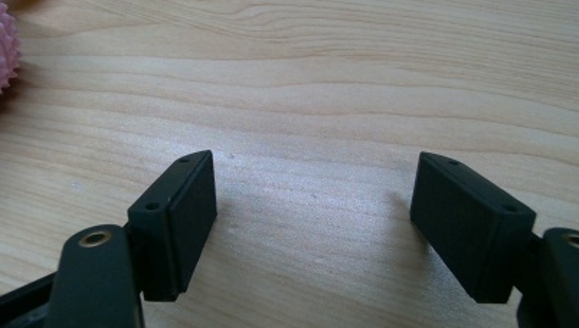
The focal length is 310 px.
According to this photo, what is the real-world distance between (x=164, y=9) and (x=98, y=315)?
0.500 feet

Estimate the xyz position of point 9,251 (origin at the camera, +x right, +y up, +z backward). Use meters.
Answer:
(-0.089, -0.028, -0.098)

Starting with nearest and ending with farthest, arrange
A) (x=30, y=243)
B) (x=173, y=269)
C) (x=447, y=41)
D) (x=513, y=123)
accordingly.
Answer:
(x=173, y=269) → (x=30, y=243) → (x=513, y=123) → (x=447, y=41)

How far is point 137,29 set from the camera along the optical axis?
14.7 centimetres

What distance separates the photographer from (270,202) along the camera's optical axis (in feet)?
0.348

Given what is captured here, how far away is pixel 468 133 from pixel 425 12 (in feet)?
0.236

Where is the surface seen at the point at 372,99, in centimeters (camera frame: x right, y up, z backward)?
(3.4, 2.6, -12.7)

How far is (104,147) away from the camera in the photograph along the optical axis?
11.6cm

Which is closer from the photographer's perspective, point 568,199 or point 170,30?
point 568,199

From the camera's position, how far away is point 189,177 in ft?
0.243

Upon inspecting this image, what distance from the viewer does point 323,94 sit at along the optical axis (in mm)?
128

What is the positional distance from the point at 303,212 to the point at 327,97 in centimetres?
5.0

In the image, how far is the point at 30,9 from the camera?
154 millimetres

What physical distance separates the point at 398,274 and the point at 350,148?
46 mm

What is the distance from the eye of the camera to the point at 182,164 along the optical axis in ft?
0.264

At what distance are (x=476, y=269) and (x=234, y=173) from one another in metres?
0.077

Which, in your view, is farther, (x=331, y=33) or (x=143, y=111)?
(x=331, y=33)

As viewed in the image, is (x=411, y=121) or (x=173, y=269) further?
(x=411, y=121)

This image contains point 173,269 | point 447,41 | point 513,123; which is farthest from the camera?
point 447,41

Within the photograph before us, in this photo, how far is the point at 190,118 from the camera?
122 mm

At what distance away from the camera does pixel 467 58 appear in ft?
0.453

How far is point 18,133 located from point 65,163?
2.6cm

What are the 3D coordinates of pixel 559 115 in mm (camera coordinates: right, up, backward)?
(107, 19, -123)
